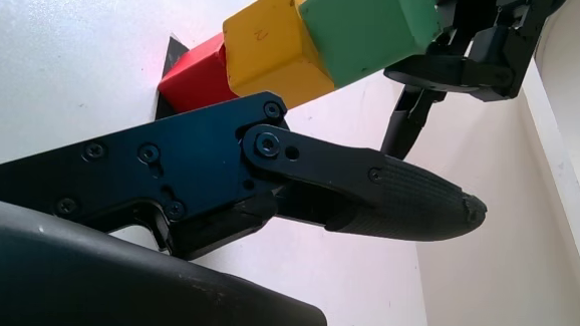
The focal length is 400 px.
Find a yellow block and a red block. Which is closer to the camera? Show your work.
Yellow block: pixel (271, 52), depth ≈ 19.5 cm
Red block: pixel (196, 84), depth ≈ 23.3 cm
Comparison: 19.5 < 23.3
Closer: yellow block
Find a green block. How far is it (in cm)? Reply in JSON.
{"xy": [351, 12], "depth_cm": 18.4}
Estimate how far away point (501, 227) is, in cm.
60.0
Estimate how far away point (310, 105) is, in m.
0.460
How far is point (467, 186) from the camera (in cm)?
65.1
